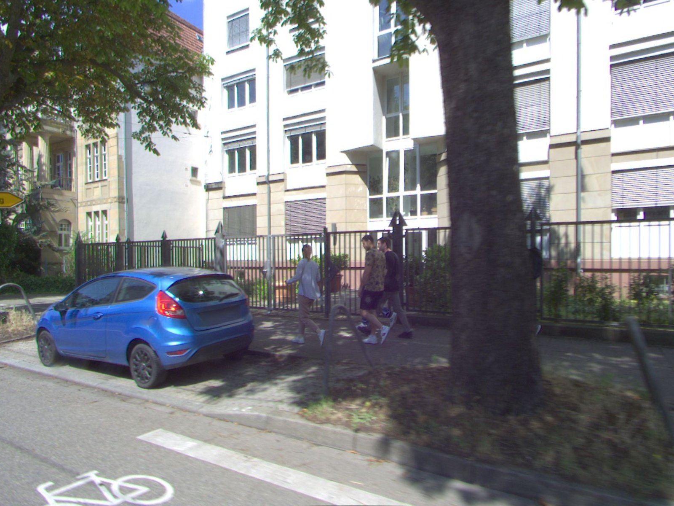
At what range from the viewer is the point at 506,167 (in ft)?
11.4

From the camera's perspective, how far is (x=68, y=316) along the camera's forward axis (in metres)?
6.27

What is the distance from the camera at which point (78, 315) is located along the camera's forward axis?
6108 mm

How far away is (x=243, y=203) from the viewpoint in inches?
761

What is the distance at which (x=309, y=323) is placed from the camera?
6906mm

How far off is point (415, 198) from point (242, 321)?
1267cm

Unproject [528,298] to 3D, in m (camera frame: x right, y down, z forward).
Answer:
(1.62, 0.37, 3.44)

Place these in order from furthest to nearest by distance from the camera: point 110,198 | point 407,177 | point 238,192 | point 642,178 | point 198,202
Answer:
point 198,202, point 110,198, point 238,192, point 407,177, point 642,178

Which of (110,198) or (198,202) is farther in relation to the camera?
(198,202)

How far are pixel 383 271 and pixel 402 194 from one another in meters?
9.43

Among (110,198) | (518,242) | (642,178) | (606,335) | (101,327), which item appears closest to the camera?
(518,242)

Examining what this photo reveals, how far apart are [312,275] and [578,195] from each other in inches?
368

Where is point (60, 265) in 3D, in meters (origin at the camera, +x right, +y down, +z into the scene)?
(-16.88, 0.71, 26.05)

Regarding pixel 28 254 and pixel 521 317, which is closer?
pixel 521 317

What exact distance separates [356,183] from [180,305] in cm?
1190

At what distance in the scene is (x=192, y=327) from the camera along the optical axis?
17.6 feet

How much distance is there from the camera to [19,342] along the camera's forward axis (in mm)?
8639

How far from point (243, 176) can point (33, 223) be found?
1619cm

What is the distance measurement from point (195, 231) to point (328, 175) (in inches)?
614

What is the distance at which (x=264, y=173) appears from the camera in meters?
18.6

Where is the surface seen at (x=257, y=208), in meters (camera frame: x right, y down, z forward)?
(-3.59, -1.94, 18.93)

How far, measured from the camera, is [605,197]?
1164 cm

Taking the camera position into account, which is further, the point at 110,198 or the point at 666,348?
the point at 110,198
